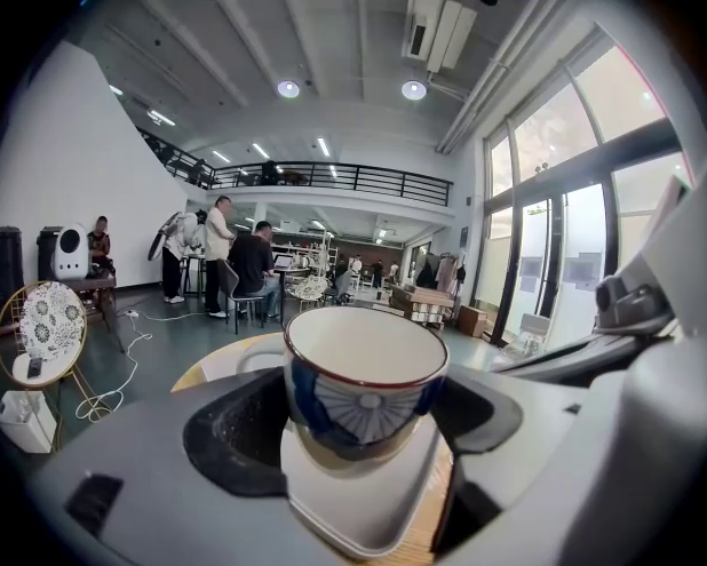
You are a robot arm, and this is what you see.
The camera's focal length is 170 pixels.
Q: Distance from the railed mezzanine @ (x=331, y=174) to the spot at (x=213, y=250)? Tell me briefly.
A: Looks like 3.79 m.
Q: Next, the distance between the spot at (x=275, y=210) and the spot at (x=429, y=428). Tell me briefly.
A: About 6.03 m.
Q: The railed mezzanine @ (x=331, y=174) is less than 7 m from camera, true? True or false?
A: true
Q: The spot at (x=429, y=428) — depth? Answer in a sentence.
A: Its depth is about 0.21 m.
Q: Does the spot at (x=275, y=210) lie beyond 2.1 m of the camera? True or false?
A: true
Q: Of the spot at (x=497, y=339) and the spot at (x=264, y=229), which lies nearer to the camera? Answer in a sentence.
A: The nearer one is the spot at (x=264, y=229).
